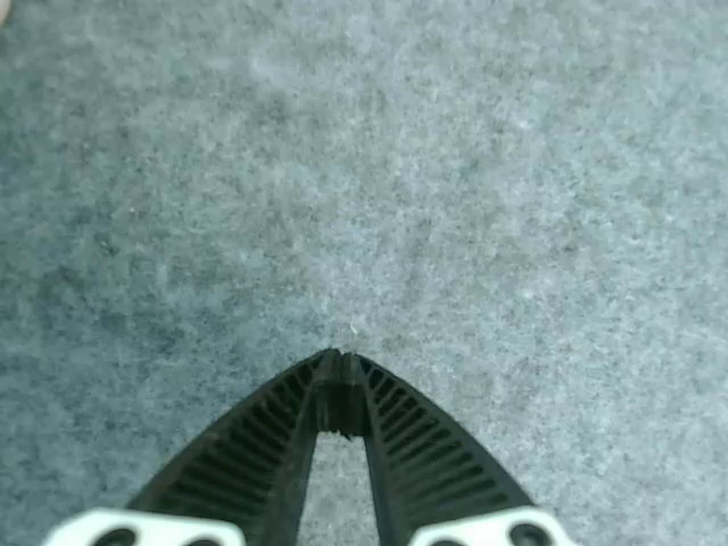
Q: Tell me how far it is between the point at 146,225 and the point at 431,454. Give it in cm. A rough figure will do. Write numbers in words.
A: Nine centimetres.
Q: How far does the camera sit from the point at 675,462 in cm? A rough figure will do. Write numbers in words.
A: Fifteen centimetres.
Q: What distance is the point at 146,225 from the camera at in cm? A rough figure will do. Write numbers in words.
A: Thirteen centimetres.
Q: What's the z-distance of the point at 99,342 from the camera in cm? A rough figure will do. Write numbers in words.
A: Thirteen centimetres.
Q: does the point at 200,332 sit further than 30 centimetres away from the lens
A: Nope.
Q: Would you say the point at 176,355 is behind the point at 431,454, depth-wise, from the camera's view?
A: Yep.
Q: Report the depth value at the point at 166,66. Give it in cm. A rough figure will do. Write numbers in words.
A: Fourteen centimetres.
